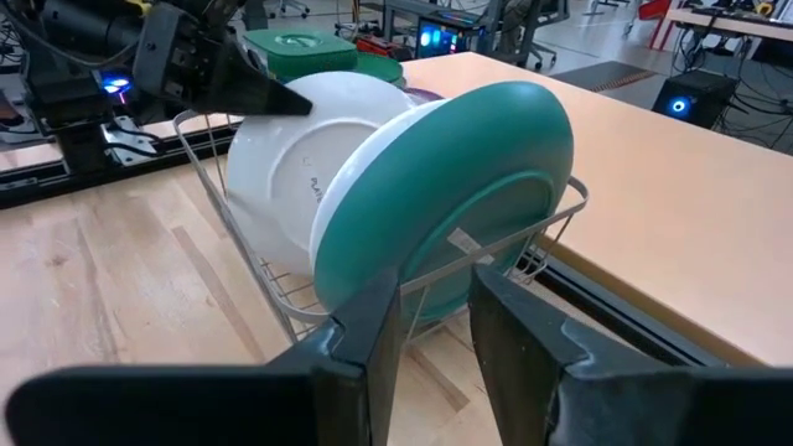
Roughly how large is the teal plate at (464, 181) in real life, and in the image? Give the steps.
Physical span ≈ 19.3 cm
Opposite edges: (319, 242), (569, 126)
Apparent span = √((569 − 319)² + (242 − 126)²) = 276 px
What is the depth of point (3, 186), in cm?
51.6
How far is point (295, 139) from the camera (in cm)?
33.9
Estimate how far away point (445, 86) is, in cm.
105.9
